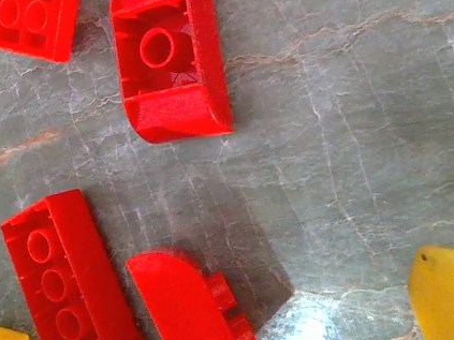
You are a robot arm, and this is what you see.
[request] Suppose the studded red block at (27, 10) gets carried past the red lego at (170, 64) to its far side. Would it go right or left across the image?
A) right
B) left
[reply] A) right
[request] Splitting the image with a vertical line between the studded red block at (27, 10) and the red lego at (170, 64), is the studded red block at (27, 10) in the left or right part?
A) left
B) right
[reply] A) left
